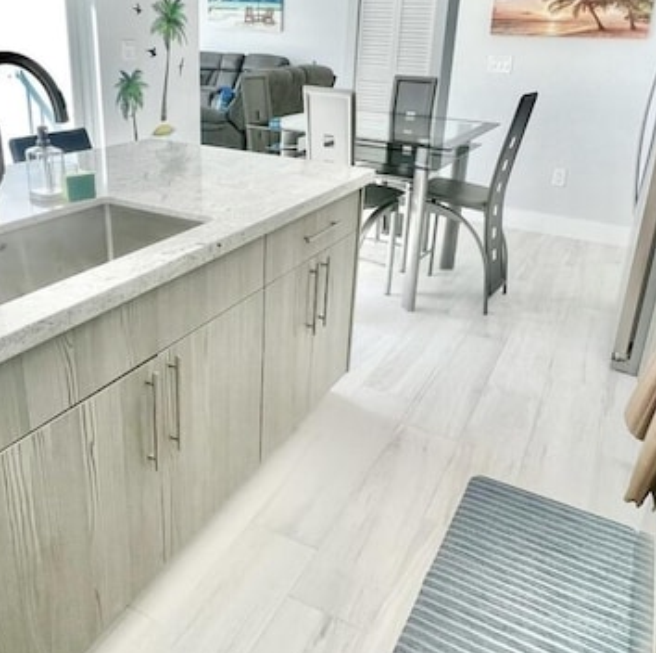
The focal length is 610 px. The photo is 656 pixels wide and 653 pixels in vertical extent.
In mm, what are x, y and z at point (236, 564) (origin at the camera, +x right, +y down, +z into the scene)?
(-254, 635, 1736)

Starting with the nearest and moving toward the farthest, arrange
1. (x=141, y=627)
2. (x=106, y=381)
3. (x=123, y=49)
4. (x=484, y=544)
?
1. (x=106, y=381)
2. (x=141, y=627)
3. (x=484, y=544)
4. (x=123, y=49)

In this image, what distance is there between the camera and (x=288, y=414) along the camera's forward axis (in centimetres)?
204

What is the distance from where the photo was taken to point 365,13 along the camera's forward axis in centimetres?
650

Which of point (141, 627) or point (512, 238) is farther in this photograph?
point (512, 238)

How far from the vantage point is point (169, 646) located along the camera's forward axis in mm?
1519

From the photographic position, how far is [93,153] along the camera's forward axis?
2128 mm

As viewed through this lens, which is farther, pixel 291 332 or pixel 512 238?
pixel 512 238

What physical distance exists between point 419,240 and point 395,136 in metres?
0.76

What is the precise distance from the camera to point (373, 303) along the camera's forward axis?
3344mm

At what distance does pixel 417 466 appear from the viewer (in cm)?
216

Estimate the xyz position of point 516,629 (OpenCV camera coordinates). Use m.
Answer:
(0.46, 0.74, 1.63)

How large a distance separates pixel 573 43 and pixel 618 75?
0.36 metres

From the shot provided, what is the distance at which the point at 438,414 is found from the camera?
244 cm

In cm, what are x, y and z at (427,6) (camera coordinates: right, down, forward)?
(105, -342, 624)

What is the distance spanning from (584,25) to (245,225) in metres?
3.54

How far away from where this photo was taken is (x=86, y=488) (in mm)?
1216

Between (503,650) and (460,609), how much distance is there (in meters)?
0.13

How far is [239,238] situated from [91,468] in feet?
1.91

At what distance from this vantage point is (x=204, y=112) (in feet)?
19.8

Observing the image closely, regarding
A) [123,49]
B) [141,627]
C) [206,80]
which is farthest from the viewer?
[206,80]

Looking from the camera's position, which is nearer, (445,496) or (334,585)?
(334,585)

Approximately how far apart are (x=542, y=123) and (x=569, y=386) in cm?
235
